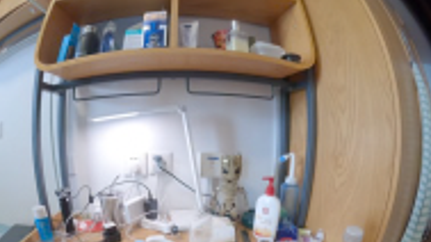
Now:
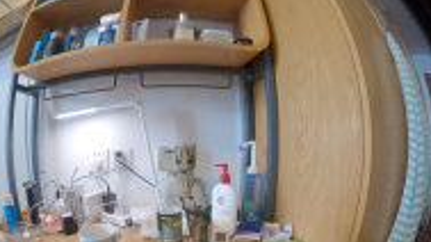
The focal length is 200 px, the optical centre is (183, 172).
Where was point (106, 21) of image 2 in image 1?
[150, 19]
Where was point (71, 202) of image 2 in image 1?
[112, 210]
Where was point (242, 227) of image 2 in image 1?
[280, 234]
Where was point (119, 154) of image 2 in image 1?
[159, 158]
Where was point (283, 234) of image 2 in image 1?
[316, 240]
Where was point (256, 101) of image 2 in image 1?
[293, 111]
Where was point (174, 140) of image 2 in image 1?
[215, 147]
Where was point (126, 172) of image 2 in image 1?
[165, 176]
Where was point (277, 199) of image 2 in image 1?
[310, 208]
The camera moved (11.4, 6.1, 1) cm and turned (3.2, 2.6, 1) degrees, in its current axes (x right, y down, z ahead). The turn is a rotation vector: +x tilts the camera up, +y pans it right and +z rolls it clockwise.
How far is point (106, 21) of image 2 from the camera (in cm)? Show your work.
In image 1: (150, 19)
Lens distortion: too large to triangulate
Depth ≈ 43.3 cm
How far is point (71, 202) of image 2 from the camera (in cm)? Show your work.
In image 1: (112, 210)
Lens distortion: too large to triangulate
Depth ≈ 58.1 cm
